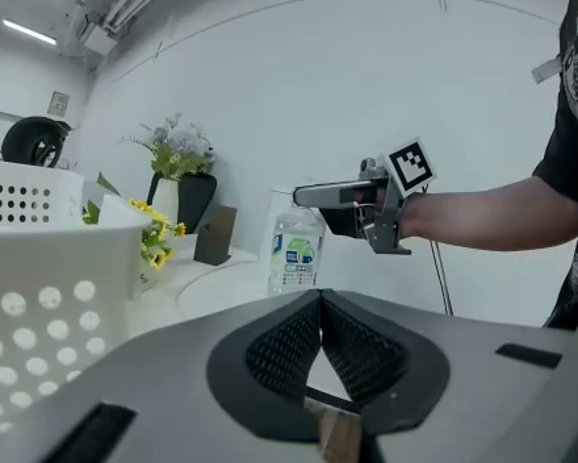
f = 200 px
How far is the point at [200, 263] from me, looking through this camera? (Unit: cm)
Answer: 56.1 cm
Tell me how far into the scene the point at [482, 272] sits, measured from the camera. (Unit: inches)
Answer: 21.8 in
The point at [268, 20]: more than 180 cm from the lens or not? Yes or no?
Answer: No
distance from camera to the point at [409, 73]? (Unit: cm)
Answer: 56.1 cm
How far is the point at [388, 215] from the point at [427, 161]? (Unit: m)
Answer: 0.094 m
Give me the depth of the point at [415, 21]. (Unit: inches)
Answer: 18.8 in
